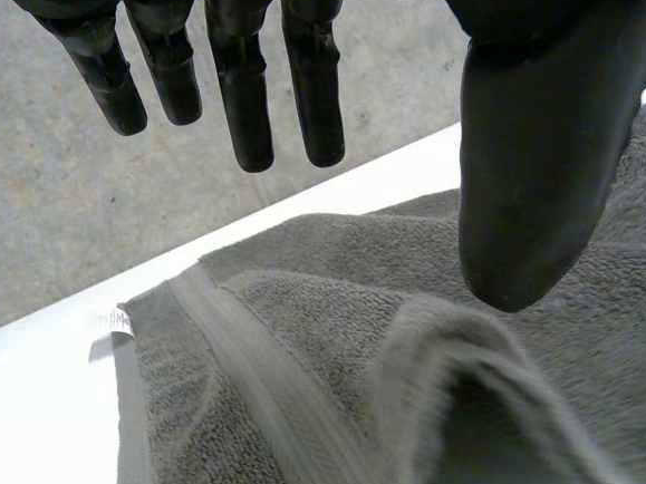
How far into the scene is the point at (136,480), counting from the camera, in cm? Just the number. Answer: 20.3
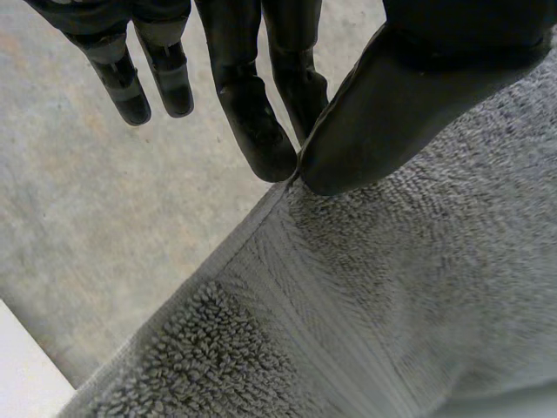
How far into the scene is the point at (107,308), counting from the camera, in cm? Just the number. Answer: 59.0
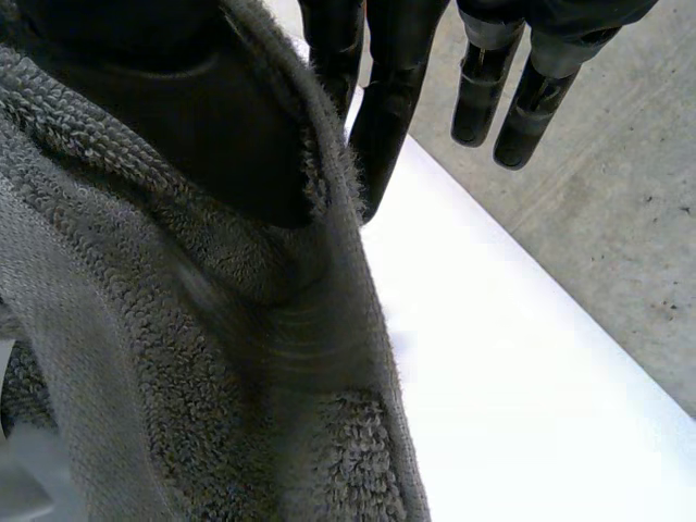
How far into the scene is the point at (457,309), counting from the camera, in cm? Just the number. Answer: 44.3
